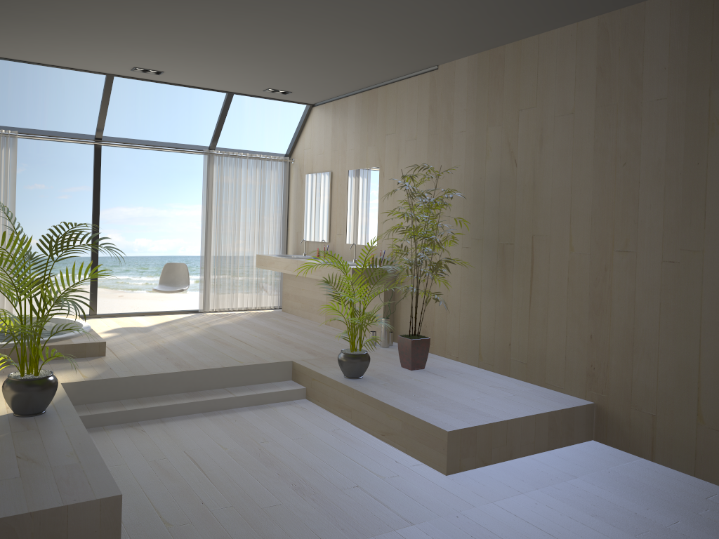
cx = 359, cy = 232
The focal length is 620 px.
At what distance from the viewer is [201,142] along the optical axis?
17.9 m

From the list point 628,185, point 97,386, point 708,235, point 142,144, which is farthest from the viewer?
point 142,144

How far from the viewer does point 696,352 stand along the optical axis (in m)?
3.79

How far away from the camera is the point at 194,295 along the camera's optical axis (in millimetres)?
17898

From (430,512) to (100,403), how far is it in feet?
8.72

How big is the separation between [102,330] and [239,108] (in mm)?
12516

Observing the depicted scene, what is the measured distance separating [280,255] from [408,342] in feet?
10.5

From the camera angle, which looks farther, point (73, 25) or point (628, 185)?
point (73, 25)

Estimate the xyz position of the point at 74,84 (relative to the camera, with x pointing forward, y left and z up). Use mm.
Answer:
(16530, 7591, 3929)

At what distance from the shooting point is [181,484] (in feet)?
11.3

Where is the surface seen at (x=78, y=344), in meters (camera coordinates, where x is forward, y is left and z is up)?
(5.24, 2.37, -0.94)

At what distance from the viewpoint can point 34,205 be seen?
16.1 metres

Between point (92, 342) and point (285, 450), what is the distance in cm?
228

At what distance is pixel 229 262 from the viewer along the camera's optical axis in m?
8.09

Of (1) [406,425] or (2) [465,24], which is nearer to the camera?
(1) [406,425]

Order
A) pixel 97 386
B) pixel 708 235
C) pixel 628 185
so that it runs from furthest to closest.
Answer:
pixel 97 386 → pixel 628 185 → pixel 708 235

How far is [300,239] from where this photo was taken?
8321mm

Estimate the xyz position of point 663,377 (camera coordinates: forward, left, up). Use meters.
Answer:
(3.97, -1.94, -0.93)

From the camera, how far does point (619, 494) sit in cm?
349

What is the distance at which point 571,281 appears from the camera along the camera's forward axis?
459 cm

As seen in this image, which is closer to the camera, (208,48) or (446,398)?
(446,398)

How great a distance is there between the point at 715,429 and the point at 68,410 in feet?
12.8

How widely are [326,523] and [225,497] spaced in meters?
0.61
